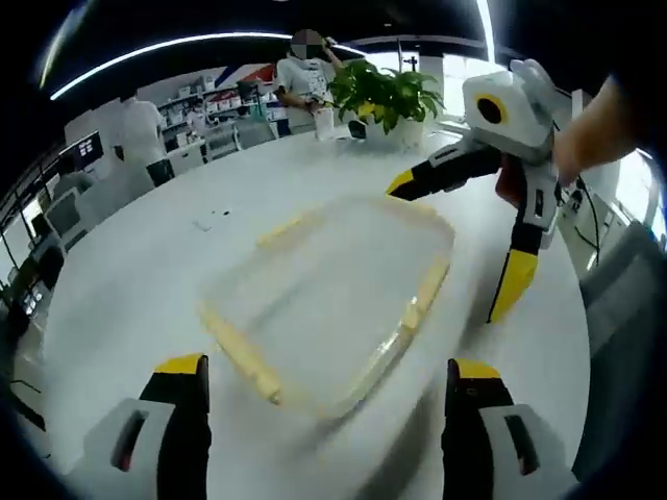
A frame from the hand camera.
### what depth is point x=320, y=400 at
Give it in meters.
~0.131 meters

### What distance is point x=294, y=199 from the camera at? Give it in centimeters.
~37.9 centimeters

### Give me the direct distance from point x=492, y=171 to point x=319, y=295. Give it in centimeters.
~21.0 centimeters

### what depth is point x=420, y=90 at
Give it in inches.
~19.0 inches

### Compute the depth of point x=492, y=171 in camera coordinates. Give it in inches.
~6.2 inches

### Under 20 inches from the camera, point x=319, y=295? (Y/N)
Y

